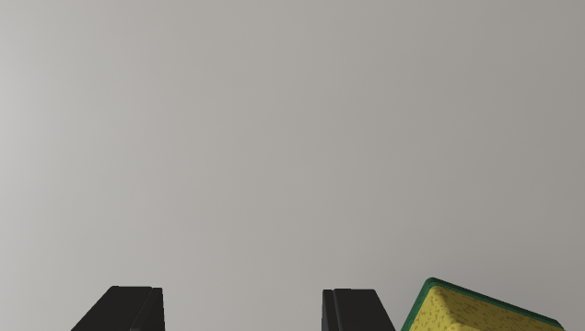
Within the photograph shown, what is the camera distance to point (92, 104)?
0.181 meters

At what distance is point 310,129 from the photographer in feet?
0.598

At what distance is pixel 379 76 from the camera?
0.177 m

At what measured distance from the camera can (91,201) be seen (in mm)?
191

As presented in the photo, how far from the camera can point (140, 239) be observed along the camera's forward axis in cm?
19.5

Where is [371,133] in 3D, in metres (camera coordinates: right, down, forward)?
(0.030, -0.012, 0.182)

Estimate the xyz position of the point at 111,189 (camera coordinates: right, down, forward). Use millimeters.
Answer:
(-71, 9, 189)

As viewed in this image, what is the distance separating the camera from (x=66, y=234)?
0.639 feet

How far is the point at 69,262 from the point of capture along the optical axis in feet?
0.649

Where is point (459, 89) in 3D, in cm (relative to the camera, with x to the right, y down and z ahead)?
(6.1, -2.8, 17.8)

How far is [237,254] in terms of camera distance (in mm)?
196

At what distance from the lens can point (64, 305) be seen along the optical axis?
0.667 feet
